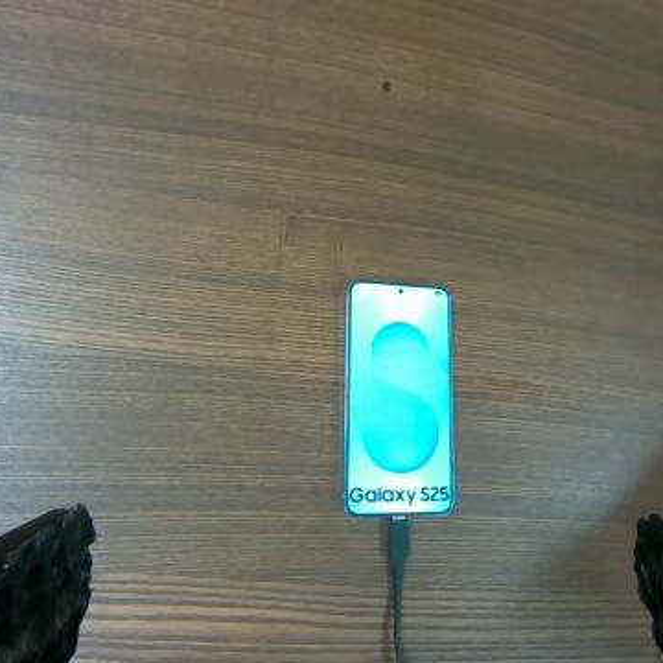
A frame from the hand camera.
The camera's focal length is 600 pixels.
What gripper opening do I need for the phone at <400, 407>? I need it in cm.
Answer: The phone at <400, 407> measures 7.0 cm across.
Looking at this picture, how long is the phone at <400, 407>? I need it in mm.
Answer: The actual length of the phone at <400, 407> is close to 144 mm.
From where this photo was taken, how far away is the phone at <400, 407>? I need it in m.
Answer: The phone at <400, 407> is at a depth of 0.378 m.
